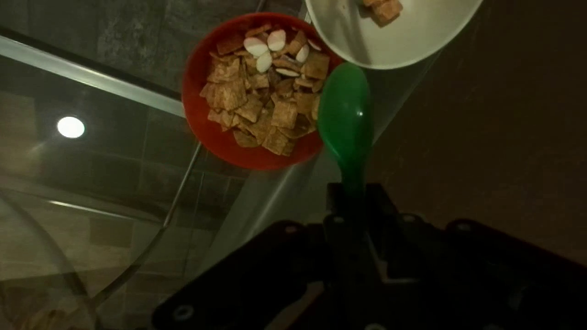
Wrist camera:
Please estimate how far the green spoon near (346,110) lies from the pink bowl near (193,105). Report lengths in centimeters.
Roughly 13.8 centimeters.
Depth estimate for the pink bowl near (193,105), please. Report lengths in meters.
Roughly 0.255 meters.
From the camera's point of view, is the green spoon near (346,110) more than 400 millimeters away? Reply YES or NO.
NO.
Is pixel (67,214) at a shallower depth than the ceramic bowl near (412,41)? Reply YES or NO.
NO.
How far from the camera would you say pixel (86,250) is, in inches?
Roughly 54.2 inches.
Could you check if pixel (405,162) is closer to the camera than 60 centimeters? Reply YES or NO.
YES.
